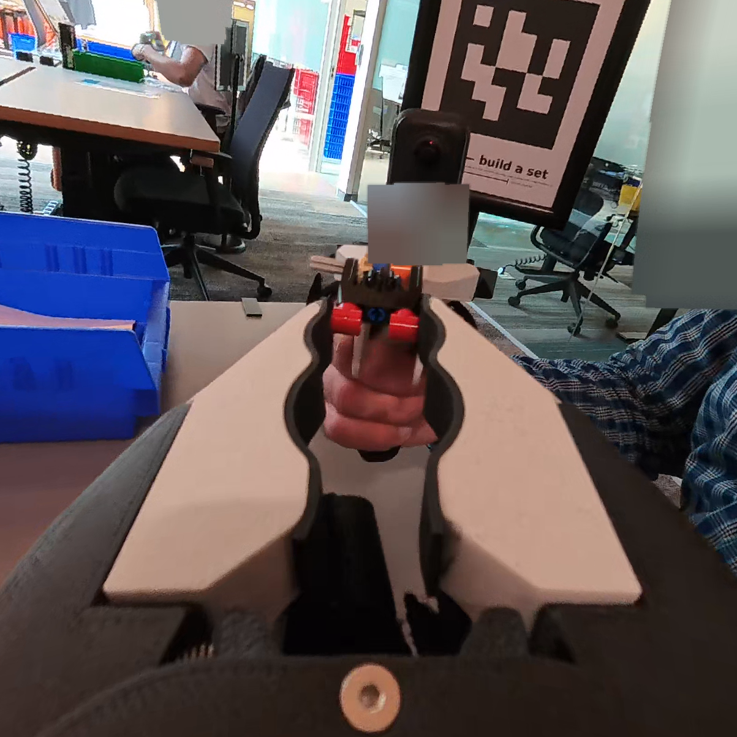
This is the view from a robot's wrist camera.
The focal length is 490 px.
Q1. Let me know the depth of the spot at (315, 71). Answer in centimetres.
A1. About 486.7 centimetres from the camera.

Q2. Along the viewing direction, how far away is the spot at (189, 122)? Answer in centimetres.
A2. I'd say 158.5 centimetres.

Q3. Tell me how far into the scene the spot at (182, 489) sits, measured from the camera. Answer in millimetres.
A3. The camera is 77 millimetres from the spot at (182, 489).

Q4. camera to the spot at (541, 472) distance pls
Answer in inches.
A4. It's 3.1 inches away.

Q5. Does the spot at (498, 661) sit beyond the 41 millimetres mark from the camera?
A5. yes

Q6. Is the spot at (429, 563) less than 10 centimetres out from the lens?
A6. yes

